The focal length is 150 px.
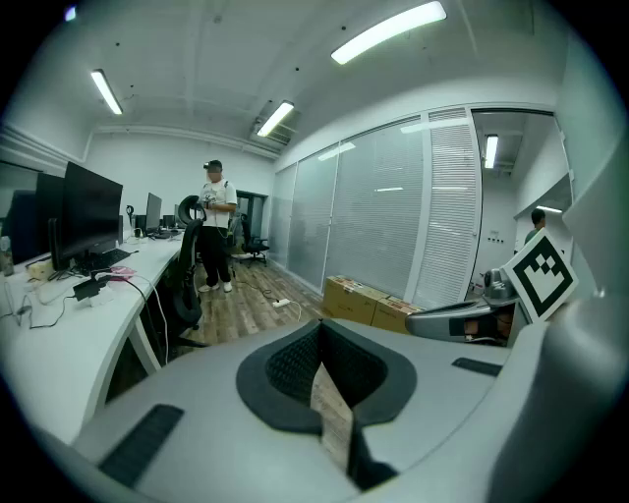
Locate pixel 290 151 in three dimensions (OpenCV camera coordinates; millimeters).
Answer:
(-594, -2201, 2982)

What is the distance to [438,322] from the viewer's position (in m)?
0.111

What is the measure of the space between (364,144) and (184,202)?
6.374 feet

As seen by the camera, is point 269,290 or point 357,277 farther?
point 269,290

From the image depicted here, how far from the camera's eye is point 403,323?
1068 millimetres

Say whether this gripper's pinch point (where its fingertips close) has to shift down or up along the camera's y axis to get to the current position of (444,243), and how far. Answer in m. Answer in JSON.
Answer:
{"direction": "up", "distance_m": 0.102}

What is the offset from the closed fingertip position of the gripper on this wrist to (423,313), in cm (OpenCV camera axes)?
(10.5, 1.6, 2.1)

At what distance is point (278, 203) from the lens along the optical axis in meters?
3.374

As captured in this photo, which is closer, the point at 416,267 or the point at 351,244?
the point at 416,267

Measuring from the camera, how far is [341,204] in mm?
1926

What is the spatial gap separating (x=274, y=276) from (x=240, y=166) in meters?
2.799

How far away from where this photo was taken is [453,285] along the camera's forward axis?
957 millimetres

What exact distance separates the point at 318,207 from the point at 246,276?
1739 millimetres

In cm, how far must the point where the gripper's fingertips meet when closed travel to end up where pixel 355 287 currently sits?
152.6

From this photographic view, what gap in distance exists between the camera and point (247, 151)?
10.275 feet

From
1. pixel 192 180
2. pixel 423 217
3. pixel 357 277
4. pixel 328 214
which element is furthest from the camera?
pixel 192 180

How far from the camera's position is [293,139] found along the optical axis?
2903 mm

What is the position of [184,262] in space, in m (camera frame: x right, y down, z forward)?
(-0.690, 0.072, 0.622)

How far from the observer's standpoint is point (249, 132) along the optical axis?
9.348ft

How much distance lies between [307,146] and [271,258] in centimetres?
263.0

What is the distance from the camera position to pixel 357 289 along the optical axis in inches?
58.82

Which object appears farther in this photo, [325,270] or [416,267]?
[325,270]

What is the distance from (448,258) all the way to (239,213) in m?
3.548

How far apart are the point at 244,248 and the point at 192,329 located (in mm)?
2124

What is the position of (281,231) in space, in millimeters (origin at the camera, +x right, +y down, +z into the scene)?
(-778, -391, 3226)

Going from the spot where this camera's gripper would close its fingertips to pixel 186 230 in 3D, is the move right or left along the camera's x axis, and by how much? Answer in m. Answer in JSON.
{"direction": "left", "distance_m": 0.640}

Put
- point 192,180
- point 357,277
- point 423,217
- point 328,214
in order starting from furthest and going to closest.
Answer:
1. point 192,180
2. point 328,214
3. point 357,277
4. point 423,217
